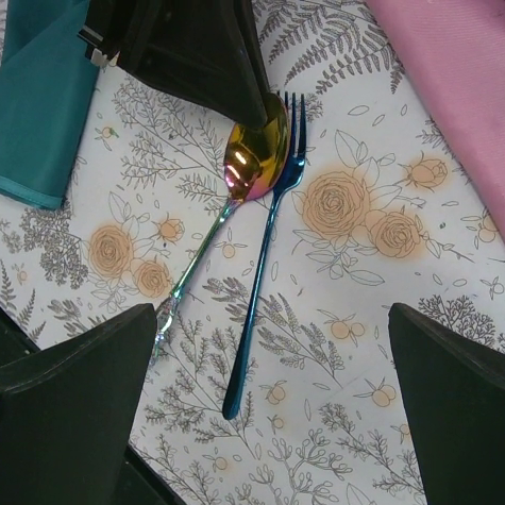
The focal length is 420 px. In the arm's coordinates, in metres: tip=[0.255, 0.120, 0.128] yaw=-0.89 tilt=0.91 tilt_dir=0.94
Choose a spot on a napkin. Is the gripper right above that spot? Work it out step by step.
Napkin: pixel (24, 148)
Where the gripper would land: (332, 289)
Error right in the picture ≈ -0.224 m
Error up in the picture ≈ 0.099 m
Picture right, in the arm's axes = (cos(yaw), sin(yaw)) = (cos(-0.89), sin(-0.89)) = (0.629, -0.777)
Picture up, in the arm's axes = (-sin(yaw), cos(yaw)) = (0.777, 0.629)
Move = error right · picture right + error up · picture up = -0.224 · (0.629, -0.777) + 0.099 · (0.777, 0.629) = (-0.064, 0.236) m
Goal = tip + move = (0.255, 0.120) + (-0.064, 0.236) = (0.191, 0.356) m
Length of the move = √((-0.064)² + 0.236²) = 0.245 m
Lined up (within 0.02 m)? 0.245 ≥ 0.02, so no
